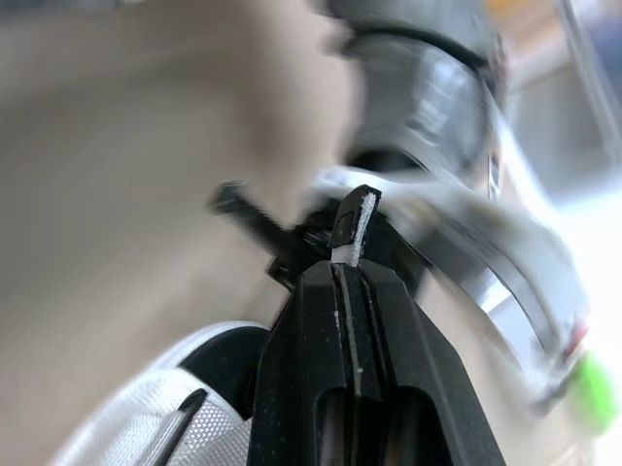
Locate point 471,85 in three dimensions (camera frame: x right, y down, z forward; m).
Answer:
(0.072, -0.066, 0.168)

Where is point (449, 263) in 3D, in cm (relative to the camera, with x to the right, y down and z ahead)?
(3.6, 0.8, 10.0)

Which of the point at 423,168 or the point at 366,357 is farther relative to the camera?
the point at 423,168

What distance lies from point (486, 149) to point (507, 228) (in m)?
0.090

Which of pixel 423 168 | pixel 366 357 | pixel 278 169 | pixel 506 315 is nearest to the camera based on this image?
pixel 366 357

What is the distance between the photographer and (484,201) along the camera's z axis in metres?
0.104

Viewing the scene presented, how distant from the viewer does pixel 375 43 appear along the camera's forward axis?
0.170 metres

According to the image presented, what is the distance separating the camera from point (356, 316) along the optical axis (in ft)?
0.219

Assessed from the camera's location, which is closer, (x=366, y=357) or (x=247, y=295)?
(x=366, y=357)

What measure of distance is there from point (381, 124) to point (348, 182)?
0.040 m

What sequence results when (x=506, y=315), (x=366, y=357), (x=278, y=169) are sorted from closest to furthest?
(x=366, y=357)
(x=506, y=315)
(x=278, y=169)

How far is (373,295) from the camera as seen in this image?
0.232 feet

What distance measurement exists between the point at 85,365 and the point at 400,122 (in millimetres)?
154

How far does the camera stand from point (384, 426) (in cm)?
5.8

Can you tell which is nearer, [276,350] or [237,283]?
[276,350]

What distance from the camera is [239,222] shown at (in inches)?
5.55

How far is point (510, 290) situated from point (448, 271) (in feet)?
0.050

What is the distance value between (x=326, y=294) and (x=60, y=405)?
0.381 feet

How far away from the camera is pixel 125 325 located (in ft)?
0.497

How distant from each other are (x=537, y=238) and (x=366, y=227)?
0.043 metres

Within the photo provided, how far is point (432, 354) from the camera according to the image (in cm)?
6.2

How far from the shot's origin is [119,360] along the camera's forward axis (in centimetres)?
14.6

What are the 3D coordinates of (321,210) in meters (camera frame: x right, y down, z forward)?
(0.004, -0.009, 0.146)
